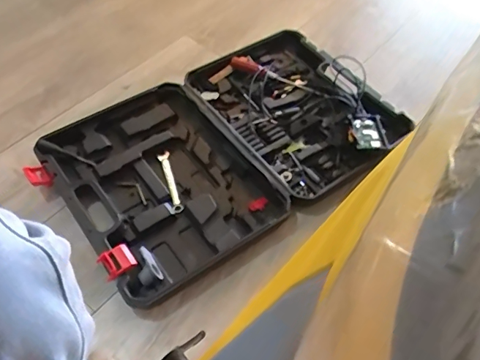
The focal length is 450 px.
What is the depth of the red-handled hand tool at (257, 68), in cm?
98.9
